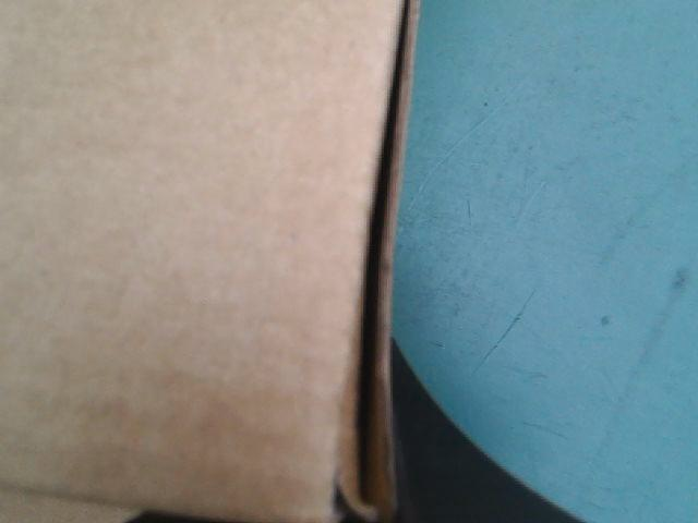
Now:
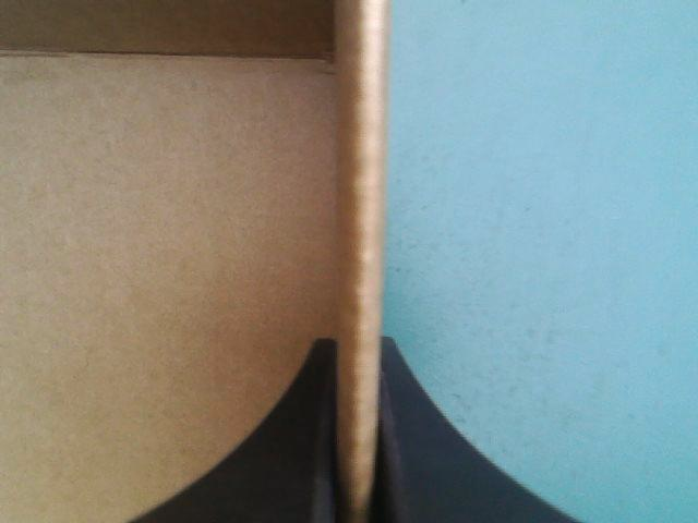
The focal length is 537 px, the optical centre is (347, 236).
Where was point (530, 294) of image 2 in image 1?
out of view
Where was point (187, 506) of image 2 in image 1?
on the gripper
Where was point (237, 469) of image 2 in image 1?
on the gripper
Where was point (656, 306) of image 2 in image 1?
out of view
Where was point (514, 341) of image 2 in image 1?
out of view
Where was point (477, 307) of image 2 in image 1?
out of view
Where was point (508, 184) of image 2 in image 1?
out of view
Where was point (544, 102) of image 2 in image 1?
out of view
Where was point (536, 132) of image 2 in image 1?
out of view
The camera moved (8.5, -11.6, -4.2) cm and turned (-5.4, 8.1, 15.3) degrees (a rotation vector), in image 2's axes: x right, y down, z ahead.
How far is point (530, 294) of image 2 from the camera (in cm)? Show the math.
Same point in image 1: out of view, so can't triangulate
Depth by eye ≈ 29.9 cm
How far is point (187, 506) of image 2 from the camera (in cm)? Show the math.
Same point in image 1: it moves with the camera, so can't triangulate
Depth by eye ≈ 6.1 cm
